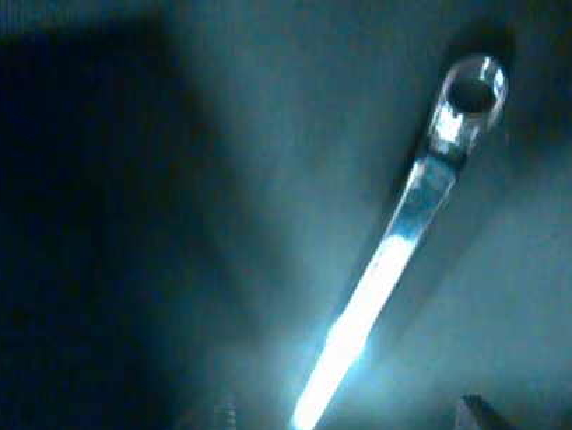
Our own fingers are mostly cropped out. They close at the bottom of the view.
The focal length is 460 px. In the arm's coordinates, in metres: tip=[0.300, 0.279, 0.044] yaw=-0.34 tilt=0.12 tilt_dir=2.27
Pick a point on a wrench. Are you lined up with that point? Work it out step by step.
Wrench: at (389, 252)
Going straight down, the gripper lands at: (359, 320)
Gap right in the picture ~ 0.008 m
Gap up in the picture ~ 0.022 m
Picture right, in the arm's axes = (cos(yaw), sin(yaw)) = (cos(-0.34), sin(-0.34)) = (0.943, -0.333)
Picture up, in the arm's axes = (-sin(yaw), cos(yaw)) = (0.333, 0.943)
Move = gap right * picture right + gap up * picture up = 0.008 * (0.943, -0.333) + 0.022 * (0.333, 0.943) = (0.015, 0.018) m
Goal = tip + move = (0.300, 0.279) + (0.015, 0.018) = (0.315, 0.297) m
Length of the move = sqrt(0.015**2 + 0.018**2) = 0.023 m
Lined up (within 0.02 m)? 0.023 >= 0.02, so no
